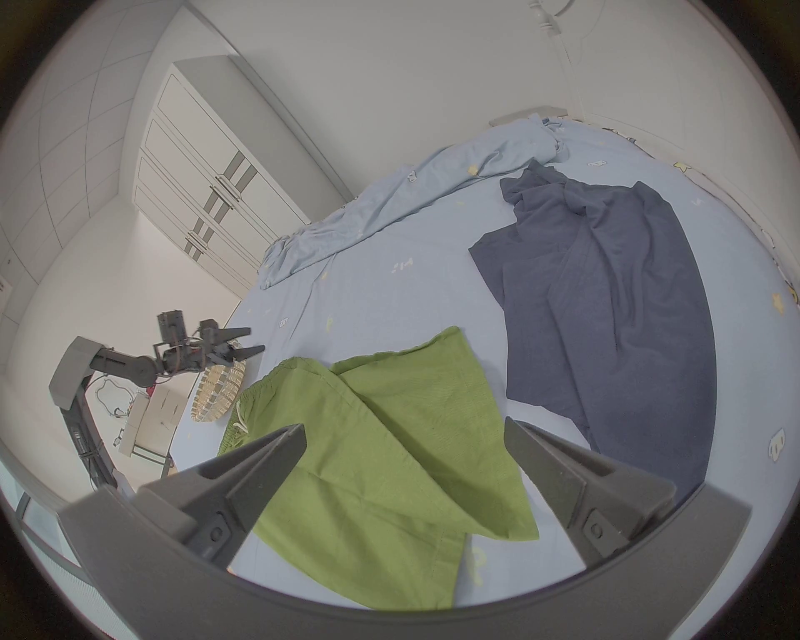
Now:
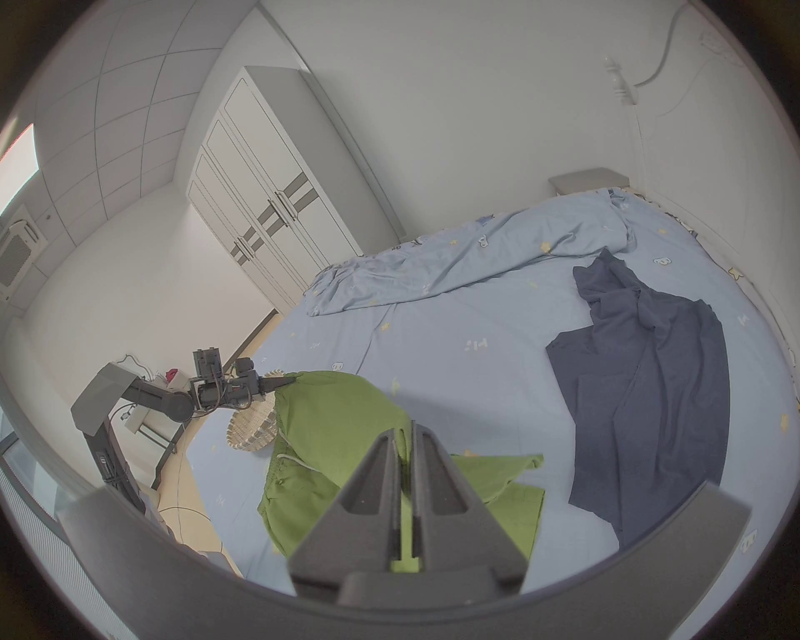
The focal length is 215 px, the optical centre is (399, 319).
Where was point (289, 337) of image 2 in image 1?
[246, 313]
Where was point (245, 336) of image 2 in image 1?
hidden
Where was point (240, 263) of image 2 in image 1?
[195, 258]
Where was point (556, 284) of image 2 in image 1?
[483, 198]
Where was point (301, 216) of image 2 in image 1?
[244, 195]
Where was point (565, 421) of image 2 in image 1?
[492, 310]
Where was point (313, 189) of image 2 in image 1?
[251, 166]
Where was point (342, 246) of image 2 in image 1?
[290, 218]
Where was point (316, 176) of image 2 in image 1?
[253, 154]
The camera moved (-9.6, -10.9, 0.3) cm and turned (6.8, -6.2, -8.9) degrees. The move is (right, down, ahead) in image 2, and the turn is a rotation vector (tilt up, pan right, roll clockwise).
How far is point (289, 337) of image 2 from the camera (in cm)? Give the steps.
In image 1: (246, 313)
Lens distortion: too large to triangulate
Depth by eye ~ 100.9 cm
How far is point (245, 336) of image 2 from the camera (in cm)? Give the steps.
In image 1: hidden, so can't triangulate
Depth by eye ~ 298.3 cm
